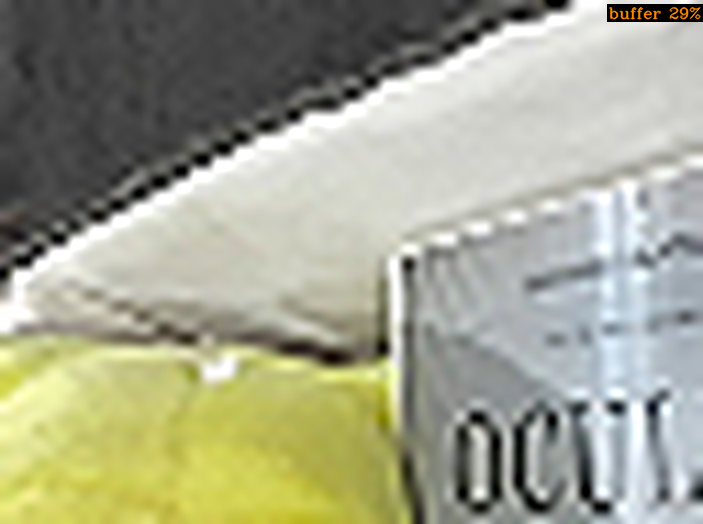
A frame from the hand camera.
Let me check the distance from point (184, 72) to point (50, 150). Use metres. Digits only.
0.206
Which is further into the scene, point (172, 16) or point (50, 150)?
point (50, 150)
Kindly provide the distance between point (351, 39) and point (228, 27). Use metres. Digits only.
0.139
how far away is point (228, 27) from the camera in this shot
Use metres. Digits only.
0.778
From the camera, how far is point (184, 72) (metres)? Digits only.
0.816
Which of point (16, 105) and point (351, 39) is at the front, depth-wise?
point (351, 39)
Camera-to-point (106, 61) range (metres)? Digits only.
0.903
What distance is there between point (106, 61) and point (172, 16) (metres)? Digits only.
0.100
